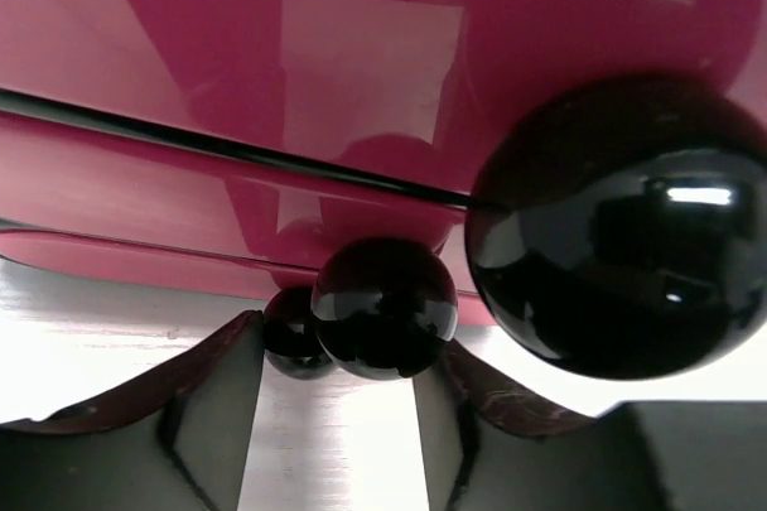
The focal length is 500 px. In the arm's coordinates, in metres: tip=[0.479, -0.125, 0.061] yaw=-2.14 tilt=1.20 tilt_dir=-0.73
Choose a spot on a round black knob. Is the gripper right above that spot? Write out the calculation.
Round black knob: at (617, 225)
Where the gripper would land: (336, 324)
Offset right in the image ~ -0.003 m
Offset up in the image ~ -0.004 m
Image right, in the arm's axes = (cos(yaw), sin(yaw)) = (cos(-2.14), sin(-2.14)) = (-0.539, -0.842)
Image up, in the arm's axes = (-sin(yaw), cos(yaw)) = (0.842, -0.539)
Move = offset right * image right + offset up * image up = -0.003 * (-0.539, -0.842) + (-0.004) * (0.842, -0.539) = (-0.002, 0.005) m
Target = tip + move = (0.479, -0.125) + (-0.002, 0.005) = (0.477, -0.120) m
Distance to move = sqrt((-0.002)**2 + 0.005**2) = 0.005 m
Lined up (within 0.02 m)? 0.005 < 0.02, so yes
